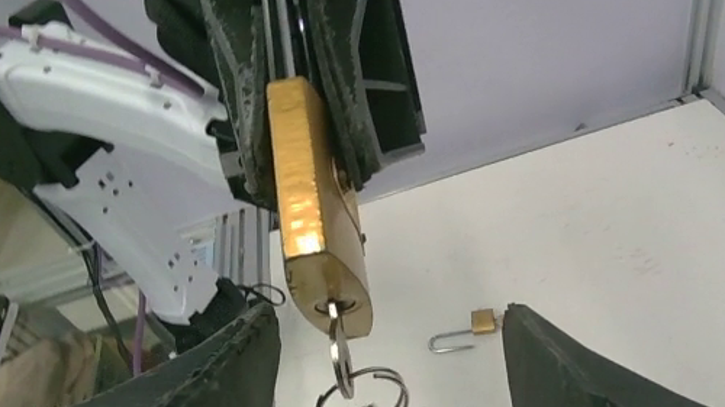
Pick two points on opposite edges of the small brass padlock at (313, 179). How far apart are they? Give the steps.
Real span ~ 5.1 cm
Opposite edges: (301, 77), (329, 300)
Apparent span = sqrt((329 - 301)**2 + (300 - 77)**2) = 225 px
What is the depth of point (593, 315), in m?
0.644
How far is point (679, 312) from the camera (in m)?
0.621
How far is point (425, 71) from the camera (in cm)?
82.2
